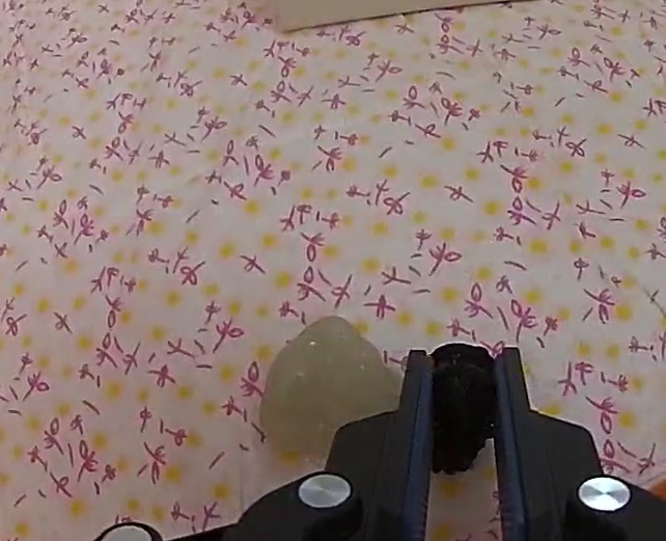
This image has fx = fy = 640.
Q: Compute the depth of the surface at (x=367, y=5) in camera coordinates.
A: Looks like 19.2 cm.
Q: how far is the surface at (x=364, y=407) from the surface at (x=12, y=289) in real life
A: 10.7 cm or so.
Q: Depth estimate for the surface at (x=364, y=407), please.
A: Estimated at 13.8 cm.
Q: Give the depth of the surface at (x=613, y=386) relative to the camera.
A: It's about 13.2 cm away.
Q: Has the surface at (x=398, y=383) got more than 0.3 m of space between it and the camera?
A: No
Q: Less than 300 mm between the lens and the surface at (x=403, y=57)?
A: Yes
